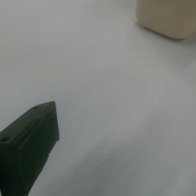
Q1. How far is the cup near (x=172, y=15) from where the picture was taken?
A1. approximately 0.193 metres

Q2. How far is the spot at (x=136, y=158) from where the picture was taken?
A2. approximately 0.134 metres

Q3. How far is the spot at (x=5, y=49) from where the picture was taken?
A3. approximately 0.214 metres

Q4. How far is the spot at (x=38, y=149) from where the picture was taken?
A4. approximately 0.076 metres

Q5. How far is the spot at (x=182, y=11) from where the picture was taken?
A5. approximately 0.185 metres

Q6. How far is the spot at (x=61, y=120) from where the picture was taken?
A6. approximately 0.157 metres

